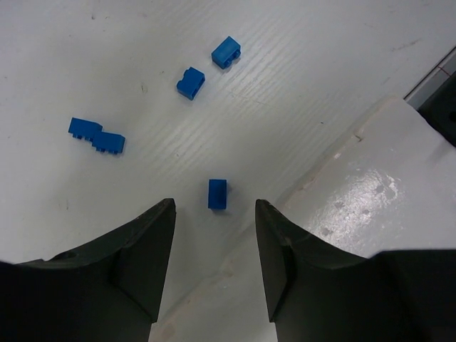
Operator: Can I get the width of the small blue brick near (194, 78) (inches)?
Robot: 0.5 in
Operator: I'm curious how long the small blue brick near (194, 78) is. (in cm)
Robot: 1.7 cm
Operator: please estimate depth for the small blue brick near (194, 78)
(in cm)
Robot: 16.5 cm
